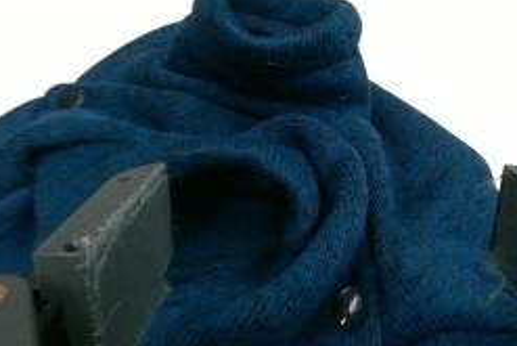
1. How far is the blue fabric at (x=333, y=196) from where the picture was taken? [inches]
~5.5 inches
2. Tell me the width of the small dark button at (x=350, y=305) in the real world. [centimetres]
~1.0 centimetres
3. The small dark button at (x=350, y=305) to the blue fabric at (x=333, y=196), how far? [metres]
~0.032 metres
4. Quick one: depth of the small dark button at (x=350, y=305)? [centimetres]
~13.3 centimetres
